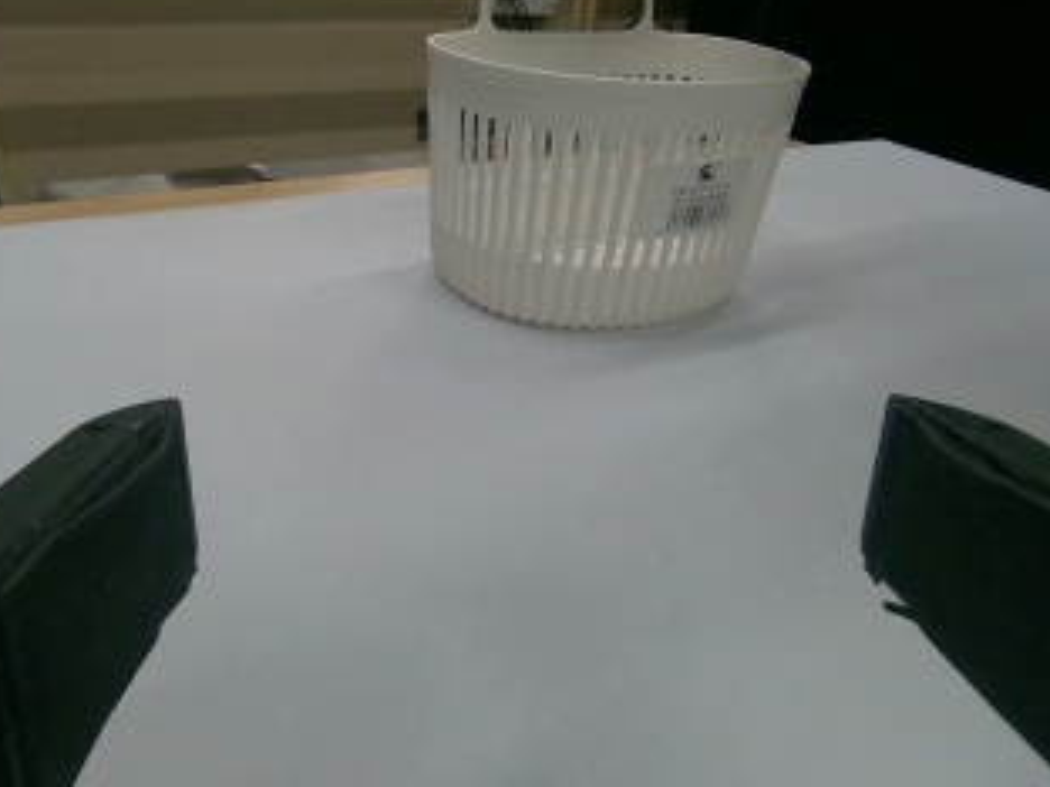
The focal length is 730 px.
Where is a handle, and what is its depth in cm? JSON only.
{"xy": [647, 21], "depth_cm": 34.9}
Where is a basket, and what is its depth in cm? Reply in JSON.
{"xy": [614, 132], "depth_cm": 25.5}
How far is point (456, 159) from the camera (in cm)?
29.2
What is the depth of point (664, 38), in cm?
35.4
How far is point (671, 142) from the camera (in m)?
0.259
